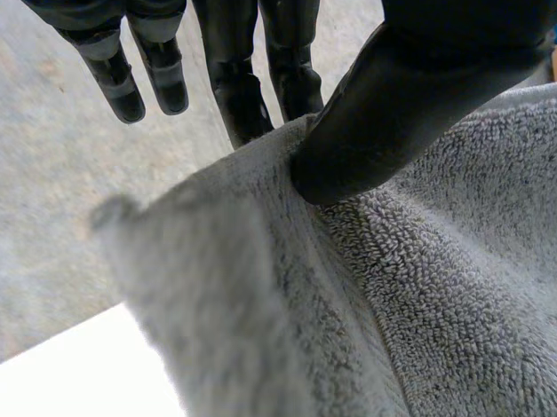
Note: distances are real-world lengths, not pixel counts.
the spot at <191, 69> to the spot at <72, 68> straight line: 0.20 metres
distance between the spot at <259, 60> and the spot at <266, 83>: 0.05 metres
the spot at <314, 45> to the spot at <135, 138> dist: 0.44 metres
the spot at <270, 90> camera range: 0.74 metres
the spot at <259, 60> z distance from camera: 0.73 metres
the spot at <266, 83> z-depth: 0.74 metres
nearer the camera, the spot at <191, 69> or the spot at <72, 68>: The spot at <72, 68>
range to the spot at <314, 45>: 0.78 metres
